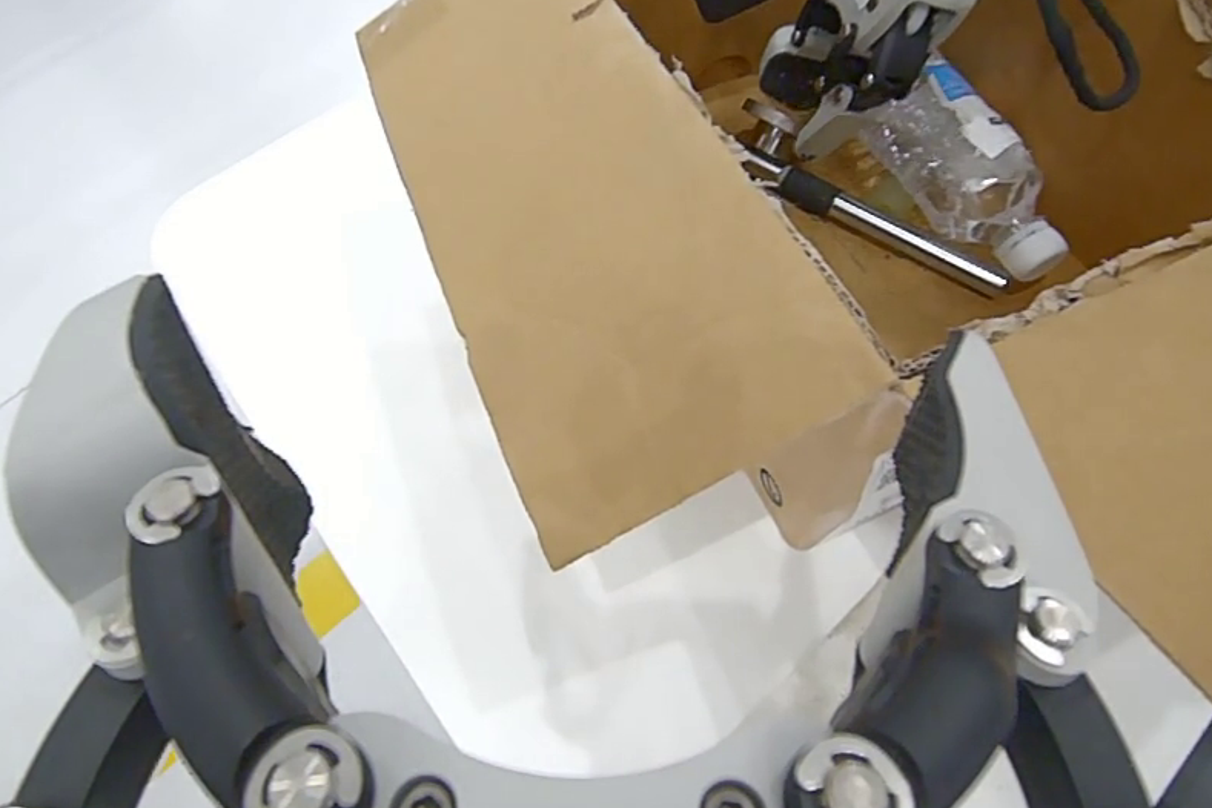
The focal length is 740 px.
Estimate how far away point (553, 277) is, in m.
0.262
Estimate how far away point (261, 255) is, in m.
0.461
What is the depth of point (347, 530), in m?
0.354
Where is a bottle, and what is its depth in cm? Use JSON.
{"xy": [963, 166], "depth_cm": 40.0}
